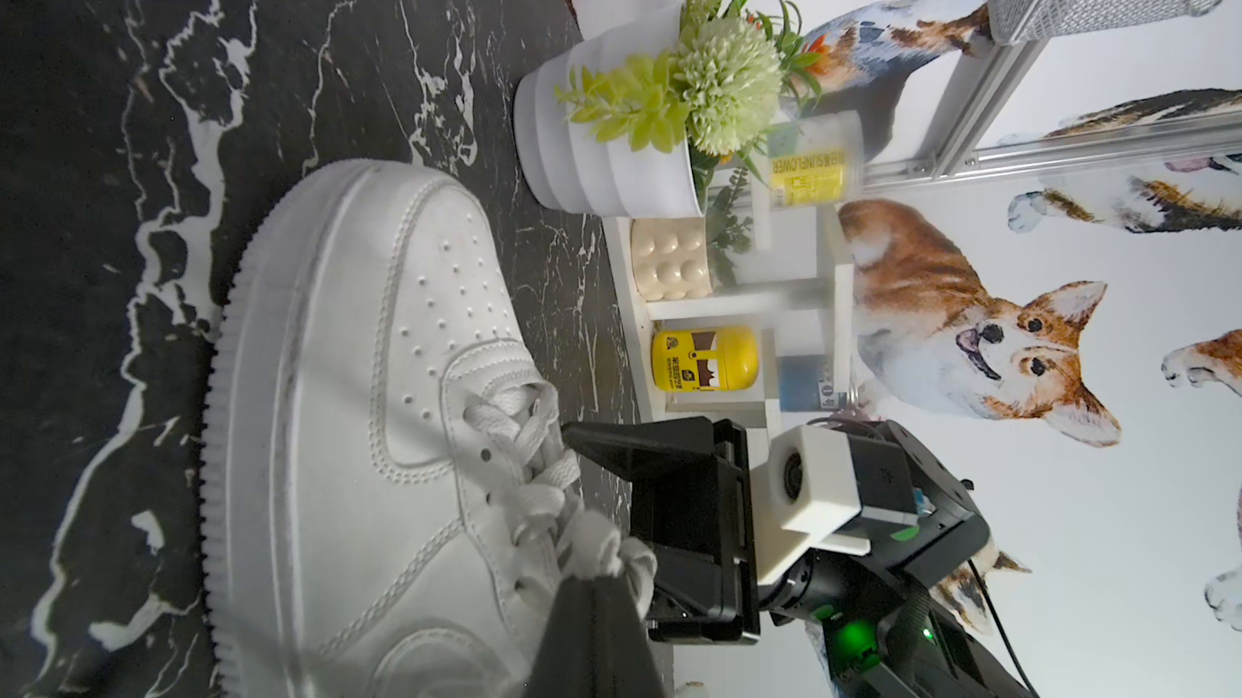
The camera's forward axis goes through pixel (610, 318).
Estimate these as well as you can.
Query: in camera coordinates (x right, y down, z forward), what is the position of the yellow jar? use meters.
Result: (0.124, 0.052, 0.606)
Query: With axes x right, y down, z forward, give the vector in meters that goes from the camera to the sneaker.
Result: (-0.053, 0.054, 0.139)
